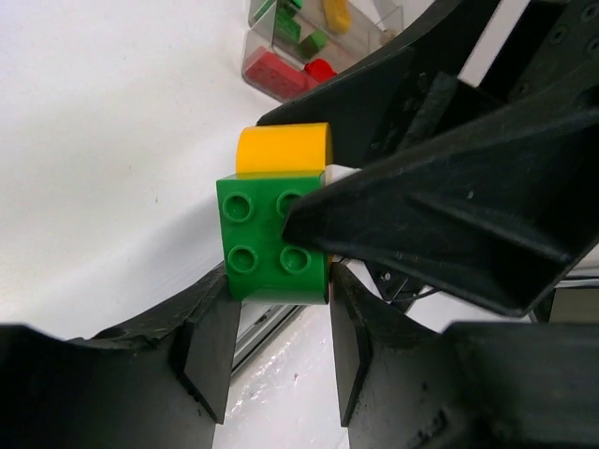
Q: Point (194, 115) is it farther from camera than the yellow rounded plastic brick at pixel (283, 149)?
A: yes
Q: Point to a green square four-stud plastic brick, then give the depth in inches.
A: (266, 248), 5 inches
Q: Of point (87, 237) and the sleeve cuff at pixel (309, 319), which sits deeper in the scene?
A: I don't see the sleeve cuff anywhere in the frame.
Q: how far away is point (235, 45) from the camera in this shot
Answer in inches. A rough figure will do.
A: Around 16 inches.
